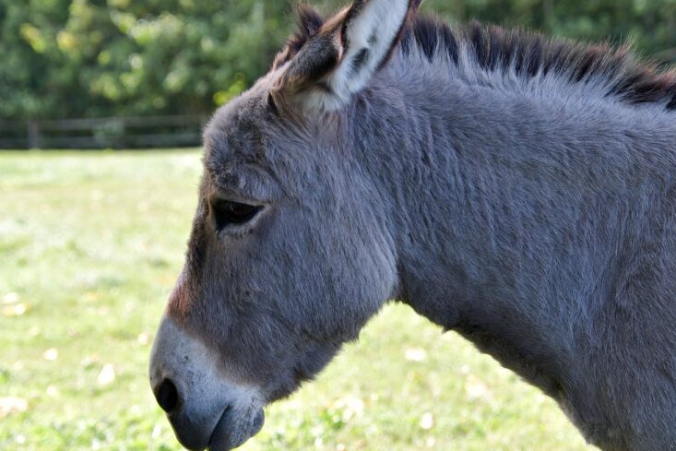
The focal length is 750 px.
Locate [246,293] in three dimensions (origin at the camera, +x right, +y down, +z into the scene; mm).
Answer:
(-282, 211, 2306)

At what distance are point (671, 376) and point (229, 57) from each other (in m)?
27.8

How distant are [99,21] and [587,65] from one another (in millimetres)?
32793

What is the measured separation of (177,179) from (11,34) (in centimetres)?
2446

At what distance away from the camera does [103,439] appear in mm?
4300

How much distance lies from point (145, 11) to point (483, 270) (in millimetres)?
32507

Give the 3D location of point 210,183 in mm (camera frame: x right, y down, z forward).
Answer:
(-401, -131, 2351)

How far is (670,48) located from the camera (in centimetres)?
2490

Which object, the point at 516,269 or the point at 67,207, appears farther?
the point at 67,207

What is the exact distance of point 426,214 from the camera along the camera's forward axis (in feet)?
7.69

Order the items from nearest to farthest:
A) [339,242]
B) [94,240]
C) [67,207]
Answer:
[339,242]
[94,240]
[67,207]

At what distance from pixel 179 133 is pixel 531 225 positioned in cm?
2969

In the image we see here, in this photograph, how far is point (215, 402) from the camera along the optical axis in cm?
231

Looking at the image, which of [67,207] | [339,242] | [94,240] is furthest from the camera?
[67,207]

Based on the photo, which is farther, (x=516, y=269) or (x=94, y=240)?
(x=94, y=240)

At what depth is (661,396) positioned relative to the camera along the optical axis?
2.17 meters

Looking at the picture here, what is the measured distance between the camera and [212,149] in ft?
7.80

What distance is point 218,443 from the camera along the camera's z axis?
2.35 metres

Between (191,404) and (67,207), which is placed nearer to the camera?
(191,404)

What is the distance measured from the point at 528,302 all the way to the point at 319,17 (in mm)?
1193

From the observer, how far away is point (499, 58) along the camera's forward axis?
2487mm

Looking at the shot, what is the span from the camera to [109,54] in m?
31.9

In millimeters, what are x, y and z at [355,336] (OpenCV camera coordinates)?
(56, 355, 2392)
